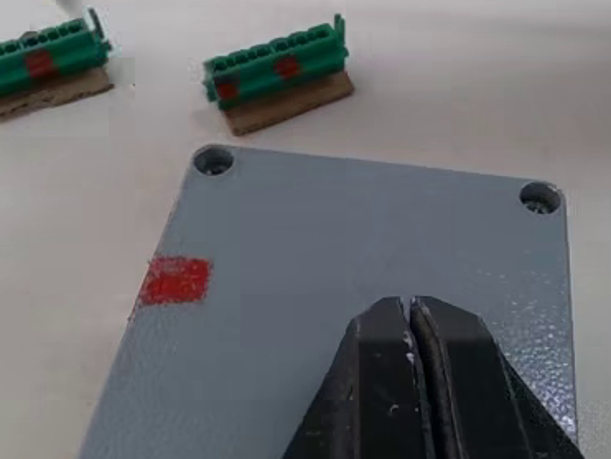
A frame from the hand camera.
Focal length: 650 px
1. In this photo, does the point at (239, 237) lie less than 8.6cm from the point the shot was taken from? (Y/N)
N
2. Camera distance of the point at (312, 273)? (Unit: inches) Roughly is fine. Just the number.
4
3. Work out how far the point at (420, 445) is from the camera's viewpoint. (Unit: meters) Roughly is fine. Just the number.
0.06
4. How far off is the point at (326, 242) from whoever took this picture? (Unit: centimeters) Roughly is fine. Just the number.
12
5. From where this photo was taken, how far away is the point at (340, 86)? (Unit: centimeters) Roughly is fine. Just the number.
23
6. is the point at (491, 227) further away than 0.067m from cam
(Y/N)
Y
